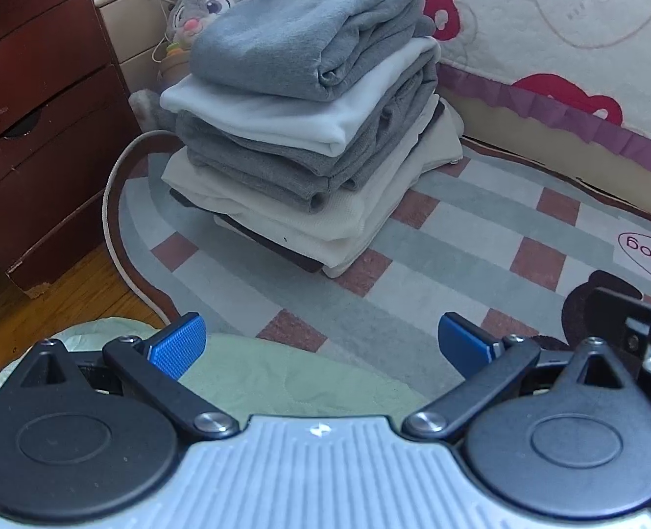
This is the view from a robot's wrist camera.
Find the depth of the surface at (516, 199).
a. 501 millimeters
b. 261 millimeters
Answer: a
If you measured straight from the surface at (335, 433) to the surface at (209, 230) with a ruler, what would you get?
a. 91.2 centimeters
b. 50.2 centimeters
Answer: b
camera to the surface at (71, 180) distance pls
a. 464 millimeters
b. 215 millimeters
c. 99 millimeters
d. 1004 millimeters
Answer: a
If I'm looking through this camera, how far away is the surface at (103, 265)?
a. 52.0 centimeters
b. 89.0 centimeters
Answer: a
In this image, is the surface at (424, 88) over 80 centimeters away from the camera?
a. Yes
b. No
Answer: b
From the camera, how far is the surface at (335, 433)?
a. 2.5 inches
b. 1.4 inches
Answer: a
